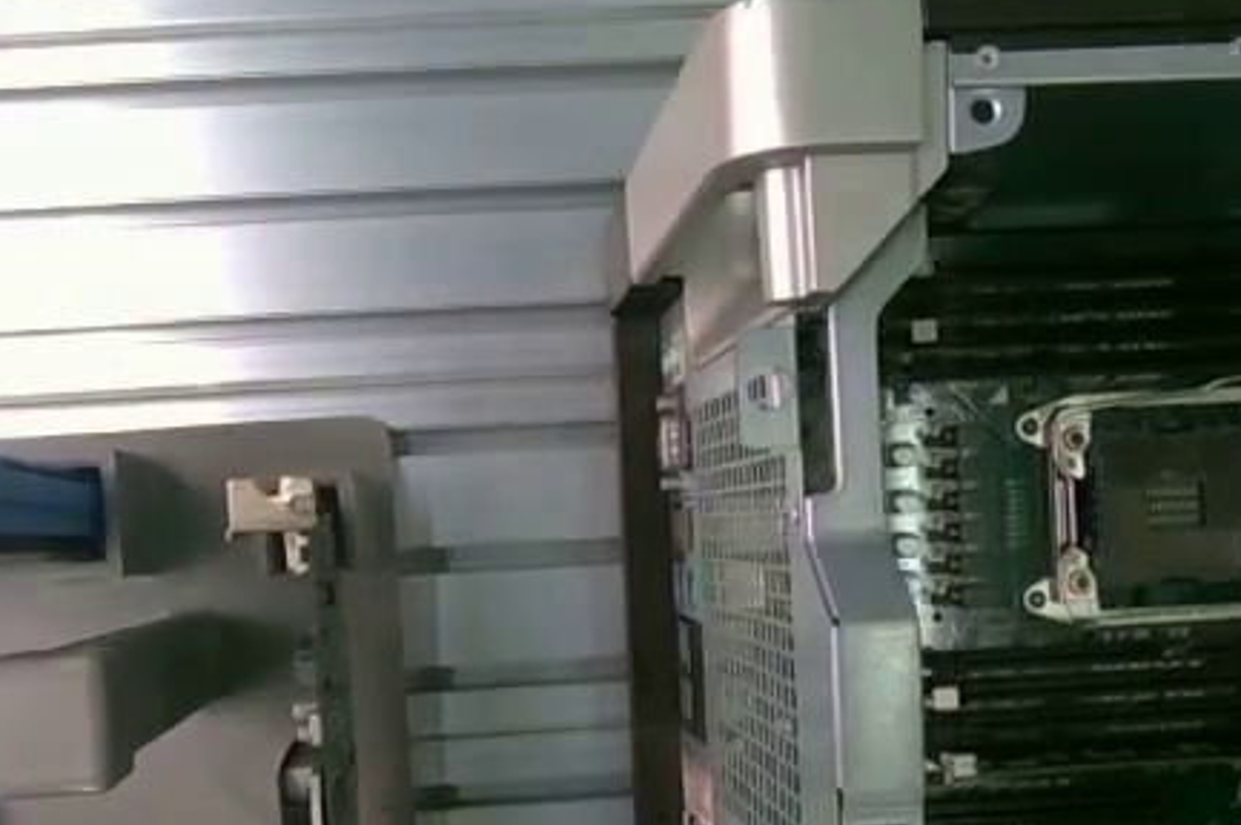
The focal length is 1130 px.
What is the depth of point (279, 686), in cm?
37.4
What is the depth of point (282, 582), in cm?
37.3
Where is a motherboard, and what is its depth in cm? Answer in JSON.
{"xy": [1147, 436], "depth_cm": 36.3}
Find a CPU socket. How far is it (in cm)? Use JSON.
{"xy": [1173, 485], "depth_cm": 36.4}
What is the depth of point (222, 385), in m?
0.376
